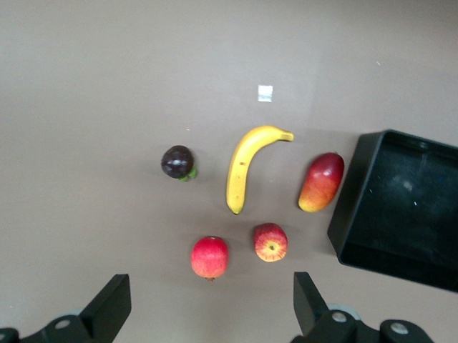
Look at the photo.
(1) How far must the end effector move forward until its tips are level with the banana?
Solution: 35.1 cm.
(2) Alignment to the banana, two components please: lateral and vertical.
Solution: Right 6.5 cm, up 10.2 cm.
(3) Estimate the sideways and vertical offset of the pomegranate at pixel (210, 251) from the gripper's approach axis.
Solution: Left 2.9 cm, down 11.4 cm.
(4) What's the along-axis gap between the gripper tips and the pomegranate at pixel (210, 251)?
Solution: 34.9 cm.
